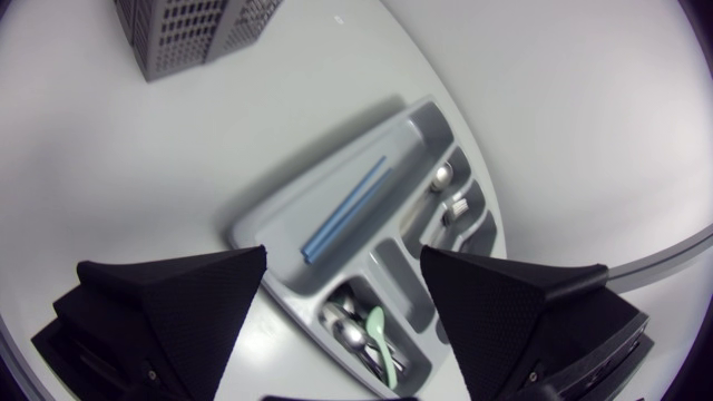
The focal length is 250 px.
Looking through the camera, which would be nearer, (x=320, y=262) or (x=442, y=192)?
(x=320, y=262)

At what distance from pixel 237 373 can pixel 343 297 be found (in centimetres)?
12.2

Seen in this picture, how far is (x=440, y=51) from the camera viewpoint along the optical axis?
0.57 metres

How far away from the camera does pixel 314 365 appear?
198 millimetres

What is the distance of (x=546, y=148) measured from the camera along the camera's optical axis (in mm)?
512

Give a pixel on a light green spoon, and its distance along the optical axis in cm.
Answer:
[382, 341], 22.2 cm

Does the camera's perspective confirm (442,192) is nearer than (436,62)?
Yes

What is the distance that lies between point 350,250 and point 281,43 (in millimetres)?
268

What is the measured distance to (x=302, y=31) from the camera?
12.57 inches

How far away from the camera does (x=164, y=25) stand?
122 mm

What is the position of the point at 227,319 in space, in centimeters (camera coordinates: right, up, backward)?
(-3.9, -4.3, -6.9)

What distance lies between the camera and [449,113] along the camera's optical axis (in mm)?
545

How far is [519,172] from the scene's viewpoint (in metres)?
0.59

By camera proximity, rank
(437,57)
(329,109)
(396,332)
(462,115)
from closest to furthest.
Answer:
1. (396,332)
2. (329,109)
3. (437,57)
4. (462,115)

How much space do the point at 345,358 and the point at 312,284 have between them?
0.07 metres

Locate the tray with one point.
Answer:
(279,212)

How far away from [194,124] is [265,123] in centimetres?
7.4

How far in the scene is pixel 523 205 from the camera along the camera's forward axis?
63.3cm

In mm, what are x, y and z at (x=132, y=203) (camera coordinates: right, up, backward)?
(-168, -12, -146)
